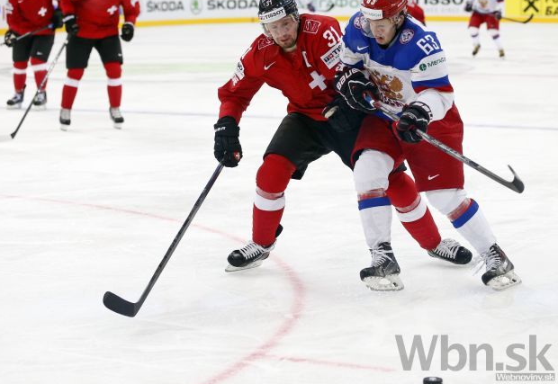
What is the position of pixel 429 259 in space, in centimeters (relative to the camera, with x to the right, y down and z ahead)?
(54, 24, 652)

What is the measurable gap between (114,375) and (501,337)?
43.8 inches

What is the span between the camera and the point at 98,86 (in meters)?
16.7

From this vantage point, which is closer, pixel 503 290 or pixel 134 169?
pixel 503 290

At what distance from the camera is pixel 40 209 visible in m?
7.99

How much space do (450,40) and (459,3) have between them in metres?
7.02

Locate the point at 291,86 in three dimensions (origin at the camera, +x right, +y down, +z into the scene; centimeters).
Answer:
(4, -35, 616)

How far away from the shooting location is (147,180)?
9233 mm

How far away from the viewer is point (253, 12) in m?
34.2

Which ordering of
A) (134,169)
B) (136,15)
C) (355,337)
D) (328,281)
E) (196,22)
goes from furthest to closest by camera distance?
(196,22), (136,15), (134,169), (328,281), (355,337)

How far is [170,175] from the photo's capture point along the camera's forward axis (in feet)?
31.0

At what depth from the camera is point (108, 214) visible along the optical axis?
7862mm

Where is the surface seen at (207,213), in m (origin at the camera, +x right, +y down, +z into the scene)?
(-0.31, 0.09, 7.87)

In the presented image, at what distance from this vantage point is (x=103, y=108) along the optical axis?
14324 mm

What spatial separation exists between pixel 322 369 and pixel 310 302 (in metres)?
1.08

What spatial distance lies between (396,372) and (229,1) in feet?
97.7

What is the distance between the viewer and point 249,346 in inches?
192

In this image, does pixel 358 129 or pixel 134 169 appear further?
pixel 134 169

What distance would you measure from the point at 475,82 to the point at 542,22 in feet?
49.0

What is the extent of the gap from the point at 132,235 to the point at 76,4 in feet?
17.5

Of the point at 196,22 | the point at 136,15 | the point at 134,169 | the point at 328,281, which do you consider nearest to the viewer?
the point at 328,281

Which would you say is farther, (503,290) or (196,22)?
(196,22)

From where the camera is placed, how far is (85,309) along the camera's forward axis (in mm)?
5515
